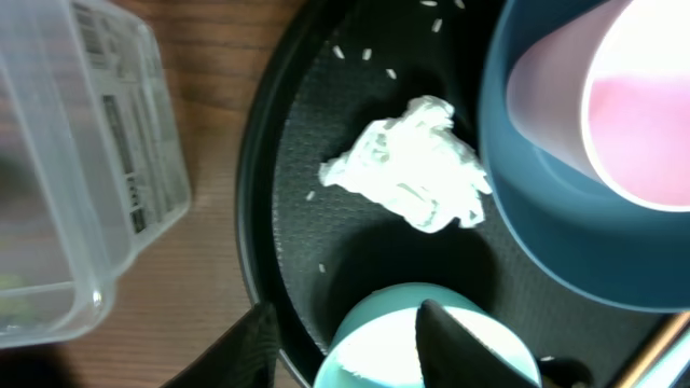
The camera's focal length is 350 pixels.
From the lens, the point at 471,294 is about 21.9 centimeters away.
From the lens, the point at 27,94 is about 9.5 centimeters away.
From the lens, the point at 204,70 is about 18.6 centimeters away.
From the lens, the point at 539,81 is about 13.8 centimeters away.
